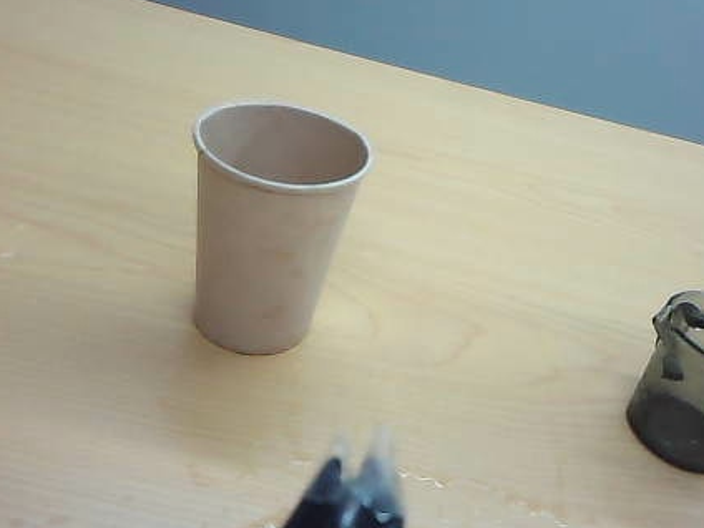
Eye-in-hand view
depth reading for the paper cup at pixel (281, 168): 14 inches
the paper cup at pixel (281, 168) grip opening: 2 inches
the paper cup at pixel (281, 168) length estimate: 4 inches
